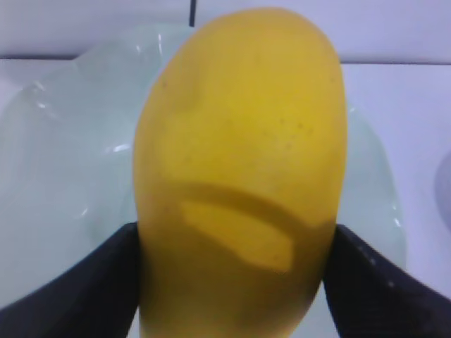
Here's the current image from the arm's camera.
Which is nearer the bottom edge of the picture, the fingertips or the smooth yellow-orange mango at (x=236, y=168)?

the fingertips

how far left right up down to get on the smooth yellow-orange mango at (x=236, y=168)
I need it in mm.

right by 0 millimeters; up by 41 millimeters

